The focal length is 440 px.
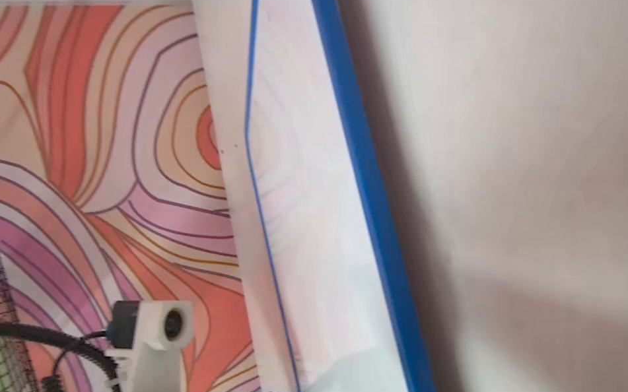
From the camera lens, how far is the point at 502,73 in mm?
67

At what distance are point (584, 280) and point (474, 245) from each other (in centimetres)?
2.6

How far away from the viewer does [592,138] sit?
54mm

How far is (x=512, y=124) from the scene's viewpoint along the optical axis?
2.64 inches

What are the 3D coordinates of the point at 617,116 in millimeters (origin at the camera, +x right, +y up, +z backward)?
(37, 9, -51)

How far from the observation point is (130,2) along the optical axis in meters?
0.639

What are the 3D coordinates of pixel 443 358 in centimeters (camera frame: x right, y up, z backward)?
(3.3, -3.8, -10.5)

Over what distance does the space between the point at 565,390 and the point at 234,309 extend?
0.648 meters

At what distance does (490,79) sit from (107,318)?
2.209 feet

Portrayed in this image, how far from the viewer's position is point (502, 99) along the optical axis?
6.9cm

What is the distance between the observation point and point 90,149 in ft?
2.087

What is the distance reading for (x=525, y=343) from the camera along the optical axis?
0.244 feet

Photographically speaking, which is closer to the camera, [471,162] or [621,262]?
[621,262]

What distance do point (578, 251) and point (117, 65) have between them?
67.1cm

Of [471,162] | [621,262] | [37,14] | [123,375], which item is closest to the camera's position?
[621,262]

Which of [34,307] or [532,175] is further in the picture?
[34,307]

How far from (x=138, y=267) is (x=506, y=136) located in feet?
2.131

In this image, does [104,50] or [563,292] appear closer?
[563,292]

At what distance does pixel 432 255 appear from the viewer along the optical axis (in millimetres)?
102

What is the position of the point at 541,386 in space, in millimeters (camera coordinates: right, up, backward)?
(41, -32, -72)

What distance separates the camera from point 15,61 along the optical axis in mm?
619

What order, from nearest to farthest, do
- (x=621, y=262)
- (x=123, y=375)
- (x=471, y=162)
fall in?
(x=621, y=262) < (x=471, y=162) < (x=123, y=375)
